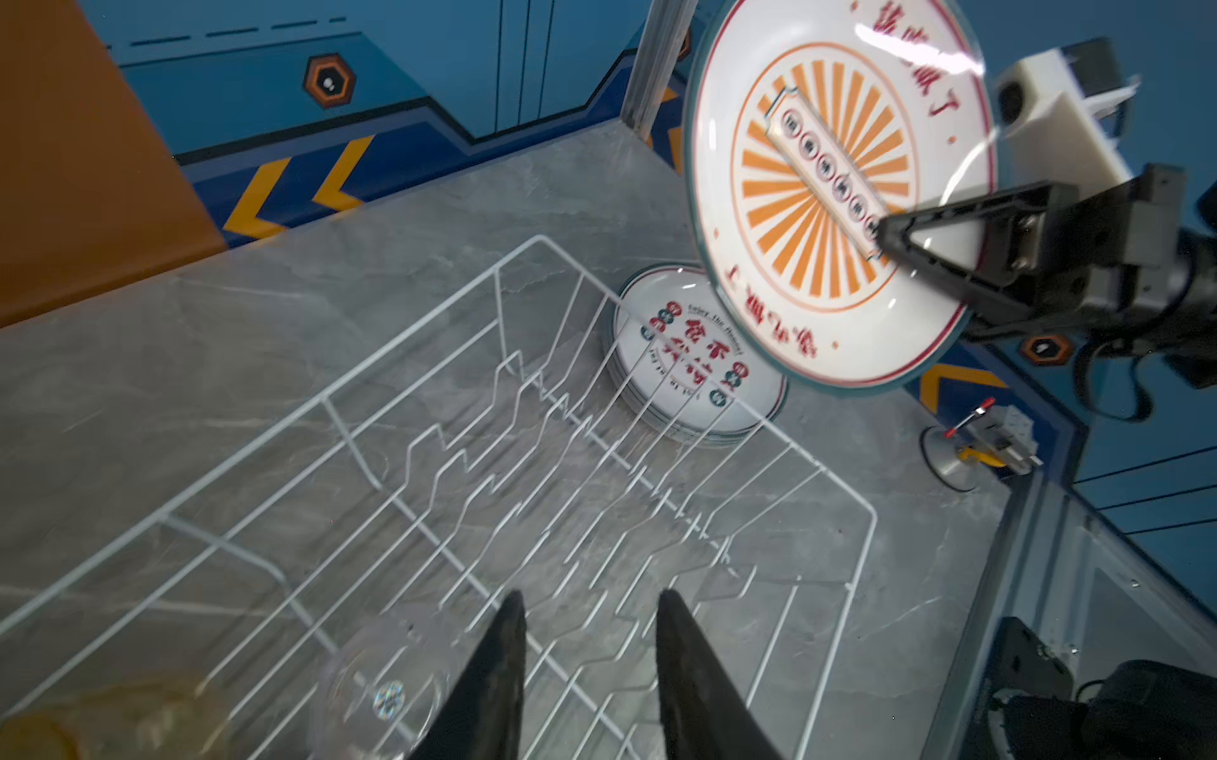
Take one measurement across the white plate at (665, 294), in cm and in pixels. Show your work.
Actual size ≈ 18.5 cm
Edges: (625, 285), (740, 434)
Size in the image = √((740 - 625)² + (434 - 285)²) = 188 px
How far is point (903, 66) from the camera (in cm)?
22.2
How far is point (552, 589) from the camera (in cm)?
34.0
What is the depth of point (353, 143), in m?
0.439
